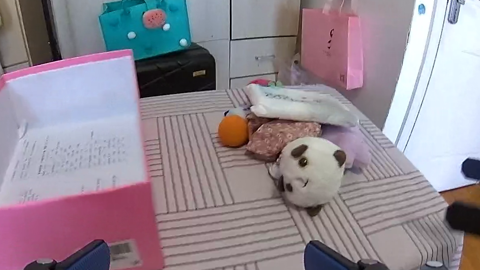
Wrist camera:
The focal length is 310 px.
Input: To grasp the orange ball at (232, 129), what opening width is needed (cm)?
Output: 3.9 centimetres.
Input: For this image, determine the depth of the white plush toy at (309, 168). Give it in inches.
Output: 10.9 inches.
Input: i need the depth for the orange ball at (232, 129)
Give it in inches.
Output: 15.1 inches.
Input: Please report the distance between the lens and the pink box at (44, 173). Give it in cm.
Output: 35.6 centimetres.
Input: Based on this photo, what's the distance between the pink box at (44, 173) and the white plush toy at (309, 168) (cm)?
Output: 31.7 centimetres.
